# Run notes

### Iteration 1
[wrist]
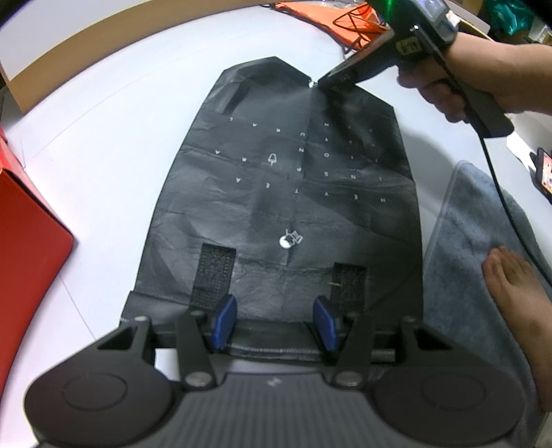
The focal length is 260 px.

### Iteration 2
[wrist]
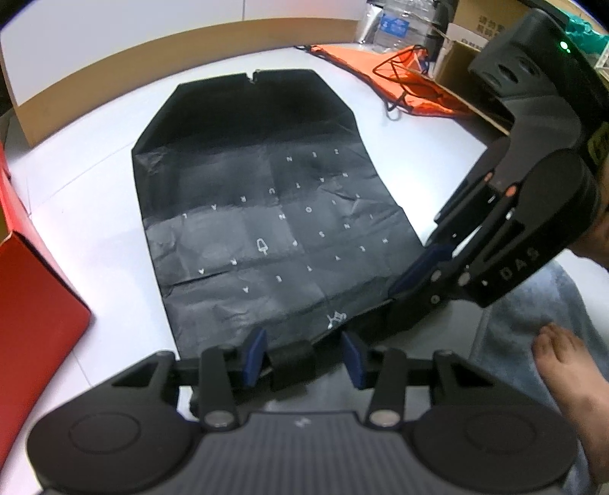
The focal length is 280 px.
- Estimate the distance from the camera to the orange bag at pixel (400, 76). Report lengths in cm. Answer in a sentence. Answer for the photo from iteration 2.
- The distance from the camera to the orange bag at pixel (400, 76) comes out to 47.6 centimeters.
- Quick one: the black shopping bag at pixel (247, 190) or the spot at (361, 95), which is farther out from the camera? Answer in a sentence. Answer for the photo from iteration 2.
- Between the black shopping bag at pixel (247, 190) and the spot at (361, 95), the one that lies farther from the camera is the spot at (361, 95).
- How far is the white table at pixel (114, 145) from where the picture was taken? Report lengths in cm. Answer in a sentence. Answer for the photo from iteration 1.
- The range from the camera to the white table at pixel (114, 145) is 23.8 centimeters.
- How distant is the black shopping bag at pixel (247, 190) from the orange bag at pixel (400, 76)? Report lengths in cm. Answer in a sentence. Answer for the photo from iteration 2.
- The orange bag at pixel (400, 76) and the black shopping bag at pixel (247, 190) are 50.7 centimeters apart.
